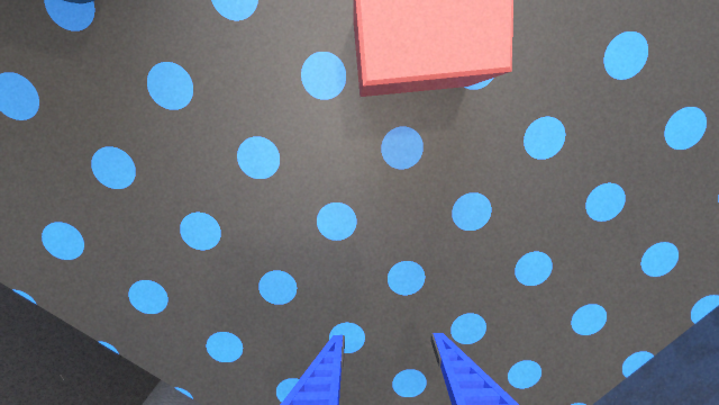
> depth of the block near (x=430, y=44)
(in cm) No need to be exact. Just the number.
10
> the point at (x=694, y=92) or the point at (x=80, y=398) nearer to camera
point at (x=694, y=92)
> the camera and the point at (x=223, y=182) more than 40 cm apart? (yes/no)
no
> Is the point at (x=257, y=224) more than 8.7 cm from where the picture was taken? (yes/no)
yes
